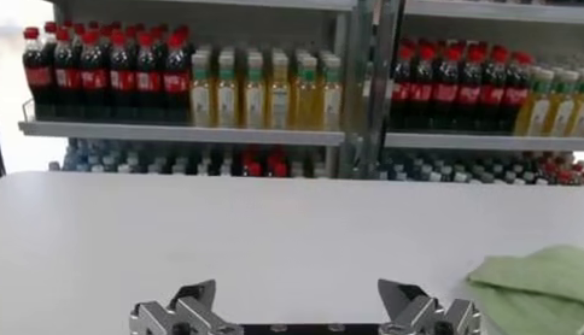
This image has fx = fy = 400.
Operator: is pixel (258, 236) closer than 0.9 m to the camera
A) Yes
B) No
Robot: A) Yes
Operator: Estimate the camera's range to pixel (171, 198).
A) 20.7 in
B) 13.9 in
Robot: A) 20.7 in
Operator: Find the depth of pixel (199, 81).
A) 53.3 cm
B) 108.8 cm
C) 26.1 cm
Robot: B) 108.8 cm
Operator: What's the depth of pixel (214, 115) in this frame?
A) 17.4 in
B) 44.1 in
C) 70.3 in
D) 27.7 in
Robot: B) 44.1 in
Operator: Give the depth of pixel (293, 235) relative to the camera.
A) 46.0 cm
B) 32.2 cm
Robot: A) 46.0 cm
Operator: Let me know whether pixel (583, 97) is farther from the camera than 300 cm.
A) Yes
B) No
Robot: B) No
